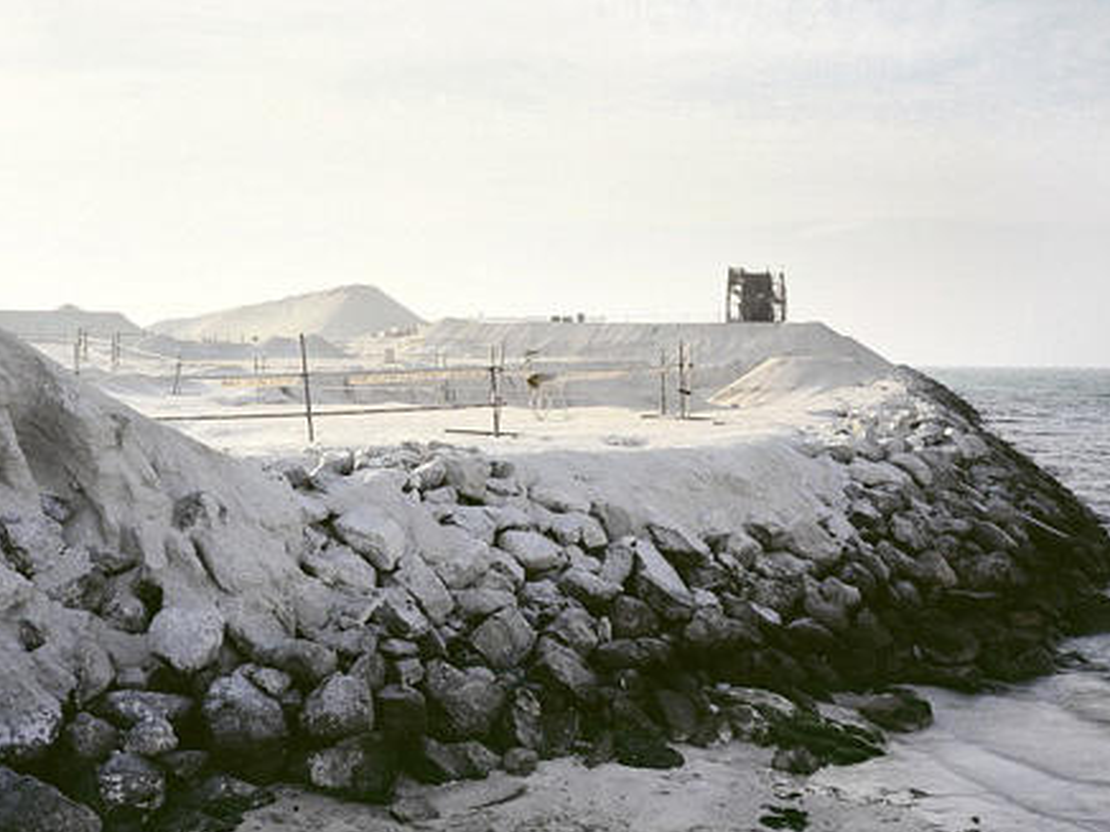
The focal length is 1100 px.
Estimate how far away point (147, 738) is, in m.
6.875
